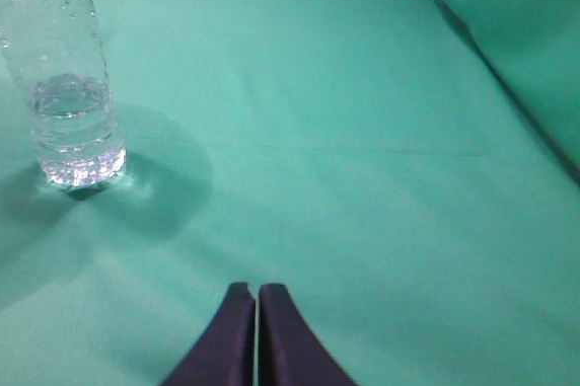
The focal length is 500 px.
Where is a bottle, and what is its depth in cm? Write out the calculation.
Location: (47, 27)
Opposite edges: (11, 73), (101, 50)
Size in the image = √((101 − 11)² + (73 − 50)²) = 93 px
True size ≈ 5.0 cm
Depth = focal length × true size / size in the image = 500 × 5.0 / 93 = 26.9 cm
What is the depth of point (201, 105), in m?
0.422
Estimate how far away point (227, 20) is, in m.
0.562
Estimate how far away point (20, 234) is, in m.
0.308
